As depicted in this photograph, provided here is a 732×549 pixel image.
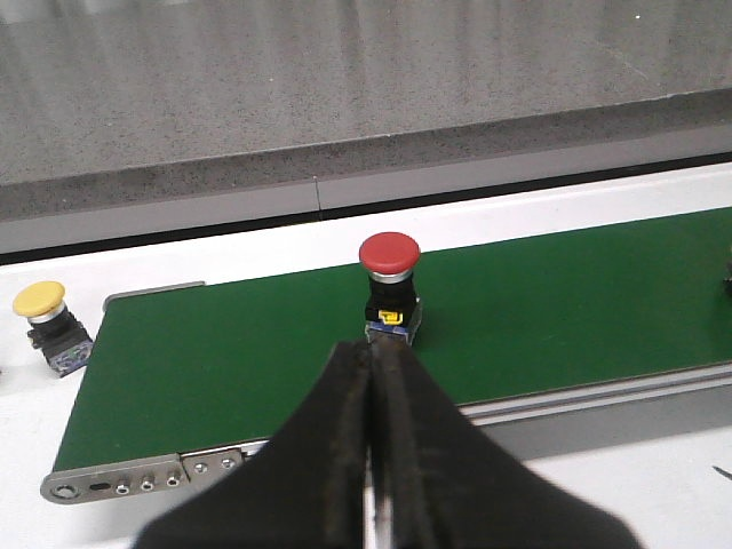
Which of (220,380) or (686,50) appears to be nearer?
(220,380)

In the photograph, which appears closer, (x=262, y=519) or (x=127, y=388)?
(x=262, y=519)

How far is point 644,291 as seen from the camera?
1.321ft

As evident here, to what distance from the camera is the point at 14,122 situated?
2.175 feet

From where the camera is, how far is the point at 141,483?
328mm

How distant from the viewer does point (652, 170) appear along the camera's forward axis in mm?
652

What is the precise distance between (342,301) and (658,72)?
46.8 cm

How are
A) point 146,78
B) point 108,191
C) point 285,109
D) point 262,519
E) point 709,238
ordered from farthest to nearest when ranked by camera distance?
point 146,78
point 285,109
point 108,191
point 709,238
point 262,519

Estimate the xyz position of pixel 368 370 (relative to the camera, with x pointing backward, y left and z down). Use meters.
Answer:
(-0.107, 0.000, 0.023)

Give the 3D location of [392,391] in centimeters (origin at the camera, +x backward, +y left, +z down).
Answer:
(-9.4, -0.4, 2.4)

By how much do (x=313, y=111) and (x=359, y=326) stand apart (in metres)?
0.31

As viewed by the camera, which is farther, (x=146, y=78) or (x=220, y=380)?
(x=146, y=78)

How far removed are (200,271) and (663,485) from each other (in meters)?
0.43

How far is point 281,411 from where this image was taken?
1.142 ft

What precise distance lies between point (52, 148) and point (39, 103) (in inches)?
5.81

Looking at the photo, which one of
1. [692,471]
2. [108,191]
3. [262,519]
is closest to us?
[262,519]

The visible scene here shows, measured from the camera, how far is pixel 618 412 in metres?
0.41

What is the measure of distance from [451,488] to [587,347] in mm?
332

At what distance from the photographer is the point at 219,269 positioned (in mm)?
572

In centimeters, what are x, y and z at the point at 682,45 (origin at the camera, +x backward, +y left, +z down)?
(-69.1, -38.5, -24.9)

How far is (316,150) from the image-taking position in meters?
0.57

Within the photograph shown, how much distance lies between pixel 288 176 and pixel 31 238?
11.10 inches

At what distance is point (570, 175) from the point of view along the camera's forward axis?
64.3 cm
